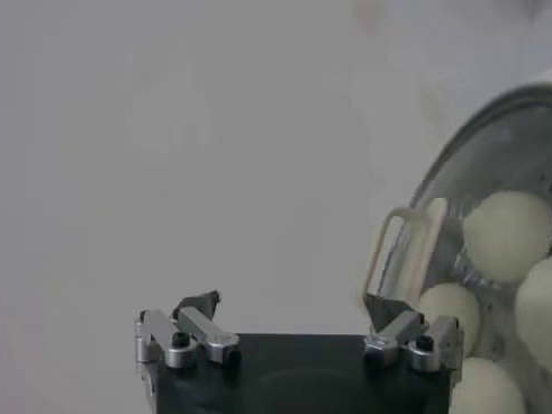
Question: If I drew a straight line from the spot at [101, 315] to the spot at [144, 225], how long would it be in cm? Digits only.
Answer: 15.9

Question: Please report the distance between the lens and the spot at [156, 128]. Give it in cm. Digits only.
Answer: 65.1

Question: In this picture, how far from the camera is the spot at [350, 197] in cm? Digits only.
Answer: 64.1

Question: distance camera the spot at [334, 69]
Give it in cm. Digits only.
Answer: 67.7

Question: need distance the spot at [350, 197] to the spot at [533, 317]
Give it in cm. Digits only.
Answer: 42.9

